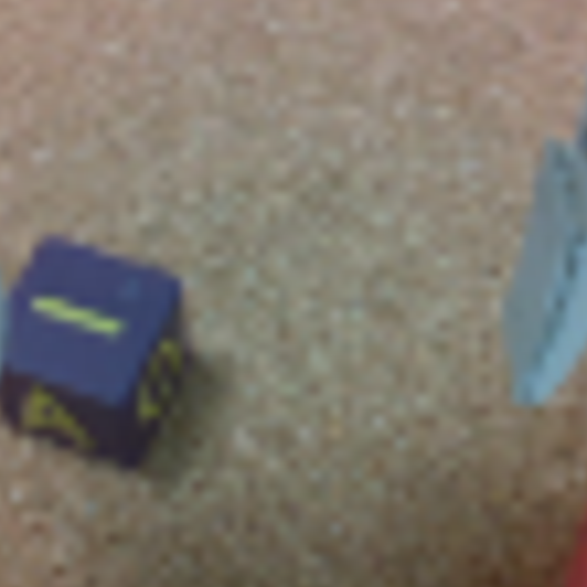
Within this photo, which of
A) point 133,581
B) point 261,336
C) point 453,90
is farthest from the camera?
point 453,90

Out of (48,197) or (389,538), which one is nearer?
(389,538)

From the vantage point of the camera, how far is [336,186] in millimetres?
307

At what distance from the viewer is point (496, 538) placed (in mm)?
255

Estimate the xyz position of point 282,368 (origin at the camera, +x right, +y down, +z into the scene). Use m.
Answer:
(-0.003, 0.019, 0.276)

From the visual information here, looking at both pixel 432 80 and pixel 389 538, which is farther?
pixel 432 80

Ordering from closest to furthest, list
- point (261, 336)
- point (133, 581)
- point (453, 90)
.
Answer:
point (133, 581)
point (261, 336)
point (453, 90)

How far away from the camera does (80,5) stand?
1.110 feet

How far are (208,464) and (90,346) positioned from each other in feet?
0.14

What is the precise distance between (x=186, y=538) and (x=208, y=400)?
3.5 cm

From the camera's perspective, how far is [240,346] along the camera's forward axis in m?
0.28

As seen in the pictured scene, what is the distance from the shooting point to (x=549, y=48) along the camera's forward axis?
33.6cm

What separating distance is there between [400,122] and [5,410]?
137 mm

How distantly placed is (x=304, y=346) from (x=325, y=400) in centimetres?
1.6

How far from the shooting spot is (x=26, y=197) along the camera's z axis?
0.30 m

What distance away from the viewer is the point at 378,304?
28.7 cm

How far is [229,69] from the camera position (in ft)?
1.07

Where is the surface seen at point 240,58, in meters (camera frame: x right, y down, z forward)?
(-0.016, -0.069, 0.330)

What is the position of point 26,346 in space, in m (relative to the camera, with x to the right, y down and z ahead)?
(-0.057, 0.012, 0.241)

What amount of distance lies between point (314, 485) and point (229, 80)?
127 mm

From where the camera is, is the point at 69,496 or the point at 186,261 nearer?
the point at 69,496

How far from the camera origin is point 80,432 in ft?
0.83

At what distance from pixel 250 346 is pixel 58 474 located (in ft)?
0.18
